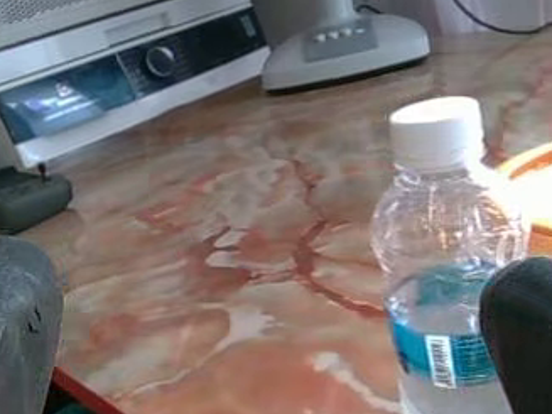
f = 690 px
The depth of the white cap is 8.6 inches.
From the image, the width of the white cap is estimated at 1.1 inches.
